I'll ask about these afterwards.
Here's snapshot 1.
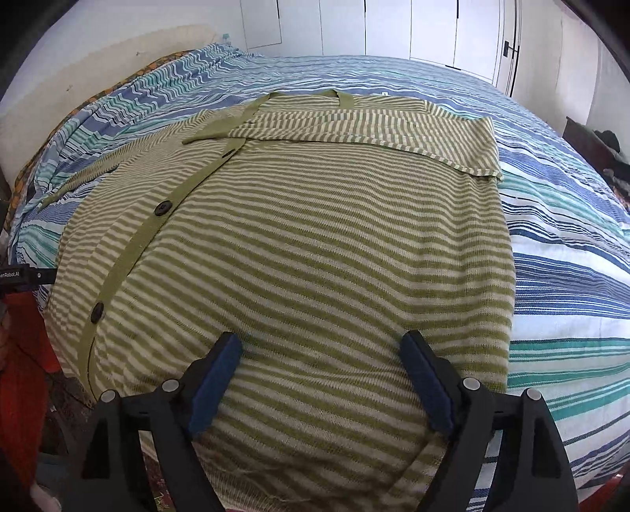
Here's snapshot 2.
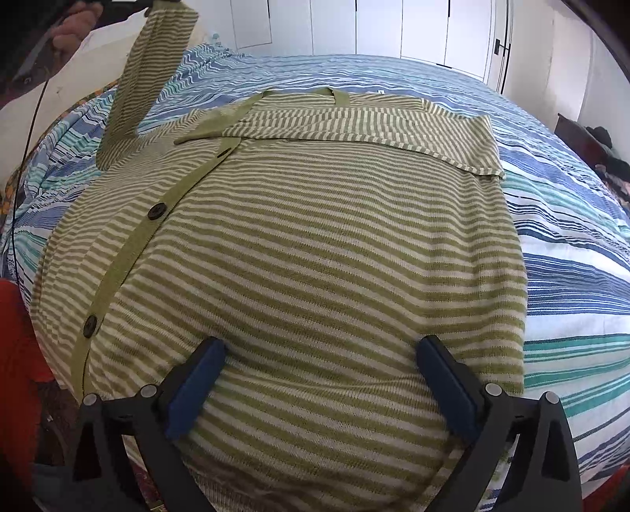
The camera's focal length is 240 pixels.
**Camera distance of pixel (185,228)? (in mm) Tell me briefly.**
I'd say 124 millimetres.

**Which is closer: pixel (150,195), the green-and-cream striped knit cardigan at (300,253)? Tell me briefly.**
The green-and-cream striped knit cardigan at (300,253) is nearer.

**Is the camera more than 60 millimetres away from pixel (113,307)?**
Yes

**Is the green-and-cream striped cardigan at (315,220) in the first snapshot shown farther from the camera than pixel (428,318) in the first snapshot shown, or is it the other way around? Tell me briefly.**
The green-and-cream striped cardigan at (315,220) in the first snapshot shown is farther.

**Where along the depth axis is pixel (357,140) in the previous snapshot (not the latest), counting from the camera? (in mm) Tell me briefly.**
Approximately 207 millimetres.

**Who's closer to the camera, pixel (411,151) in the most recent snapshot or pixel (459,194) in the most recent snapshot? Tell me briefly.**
Pixel (459,194) in the most recent snapshot is nearer the lens.

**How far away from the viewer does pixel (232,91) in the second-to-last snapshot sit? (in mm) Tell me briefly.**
It's about 477 millimetres away.

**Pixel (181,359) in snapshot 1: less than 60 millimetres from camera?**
No

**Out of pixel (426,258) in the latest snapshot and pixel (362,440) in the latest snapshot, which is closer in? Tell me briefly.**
Pixel (362,440) in the latest snapshot.

